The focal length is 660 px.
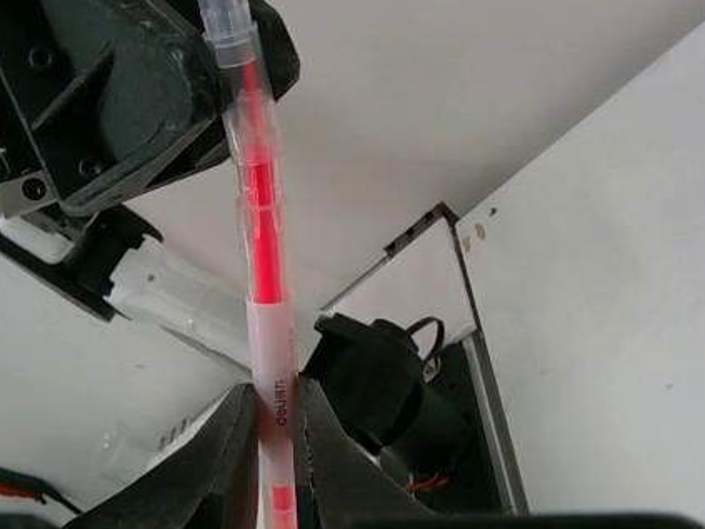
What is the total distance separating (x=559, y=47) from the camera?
26.15 inches

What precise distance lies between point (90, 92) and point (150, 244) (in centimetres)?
38.2

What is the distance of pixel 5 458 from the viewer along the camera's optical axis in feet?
3.36

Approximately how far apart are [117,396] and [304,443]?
3.017 feet

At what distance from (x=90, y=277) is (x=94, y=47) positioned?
16.13 inches

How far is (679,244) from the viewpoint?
0.48 metres

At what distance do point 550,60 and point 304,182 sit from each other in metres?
0.28

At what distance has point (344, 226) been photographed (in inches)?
30.88

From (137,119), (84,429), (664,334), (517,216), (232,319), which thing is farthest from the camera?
(84,429)

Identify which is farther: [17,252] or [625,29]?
[625,29]

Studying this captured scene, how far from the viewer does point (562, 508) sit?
0.42 meters

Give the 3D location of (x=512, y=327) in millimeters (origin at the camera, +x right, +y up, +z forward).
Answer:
(133, -54, 561)

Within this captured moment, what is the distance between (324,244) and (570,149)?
0.30 m

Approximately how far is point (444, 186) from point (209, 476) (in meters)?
0.69

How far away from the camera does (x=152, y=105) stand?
0.425ft

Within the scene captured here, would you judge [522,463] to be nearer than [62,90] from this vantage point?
No

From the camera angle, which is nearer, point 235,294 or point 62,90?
point 62,90

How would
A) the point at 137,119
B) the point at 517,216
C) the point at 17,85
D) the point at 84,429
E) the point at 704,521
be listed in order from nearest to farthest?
the point at 137,119 < the point at 17,85 < the point at 704,521 < the point at 517,216 < the point at 84,429

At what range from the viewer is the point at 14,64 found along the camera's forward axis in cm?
16.5

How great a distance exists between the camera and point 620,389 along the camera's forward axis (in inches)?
17.48

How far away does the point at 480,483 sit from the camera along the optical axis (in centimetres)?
47.8

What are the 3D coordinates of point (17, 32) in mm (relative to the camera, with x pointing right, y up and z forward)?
(-86, 59, 166)

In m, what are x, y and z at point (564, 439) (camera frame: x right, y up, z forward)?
(0.144, -0.120, 0.453)
